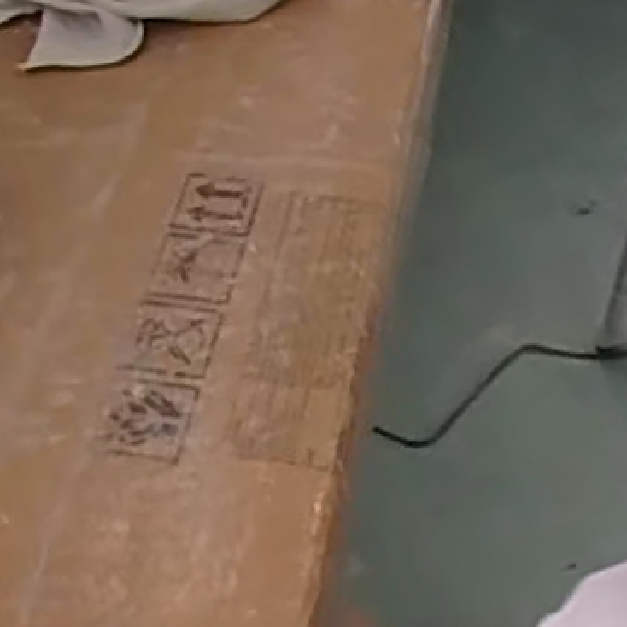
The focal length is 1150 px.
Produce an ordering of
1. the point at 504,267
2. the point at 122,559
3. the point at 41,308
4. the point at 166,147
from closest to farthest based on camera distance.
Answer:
the point at 122,559 < the point at 41,308 < the point at 166,147 < the point at 504,267

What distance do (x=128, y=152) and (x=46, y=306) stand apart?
88 millimetres

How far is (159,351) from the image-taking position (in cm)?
41.7

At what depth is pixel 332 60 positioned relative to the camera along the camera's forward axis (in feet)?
1.732

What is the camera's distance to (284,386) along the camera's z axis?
408 mm

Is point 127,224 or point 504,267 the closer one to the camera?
point 127,224

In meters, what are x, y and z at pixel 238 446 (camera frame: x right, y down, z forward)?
(-0.025, 0.045, 0.391)

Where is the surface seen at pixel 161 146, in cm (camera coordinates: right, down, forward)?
(-6.5, -7.1, 48.8)

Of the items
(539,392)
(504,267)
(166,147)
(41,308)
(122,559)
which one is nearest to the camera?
(122,559)

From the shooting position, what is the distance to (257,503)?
378mm

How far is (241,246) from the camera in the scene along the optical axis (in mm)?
453

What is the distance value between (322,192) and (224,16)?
0.126m

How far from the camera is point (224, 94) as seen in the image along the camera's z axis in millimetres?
510

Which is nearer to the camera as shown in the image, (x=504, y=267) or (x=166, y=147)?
(x=166, y=147)

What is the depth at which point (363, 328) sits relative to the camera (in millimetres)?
432

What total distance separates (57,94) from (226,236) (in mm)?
119

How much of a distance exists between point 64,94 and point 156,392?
174 mm

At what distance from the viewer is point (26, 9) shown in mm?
536

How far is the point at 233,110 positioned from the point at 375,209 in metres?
0.082

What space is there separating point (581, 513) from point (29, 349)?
3.308ft

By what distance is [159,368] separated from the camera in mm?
411

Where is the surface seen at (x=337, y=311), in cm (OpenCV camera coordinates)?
(0.9, -0.1, 43.3)

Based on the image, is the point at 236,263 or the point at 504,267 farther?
the point at 504,267
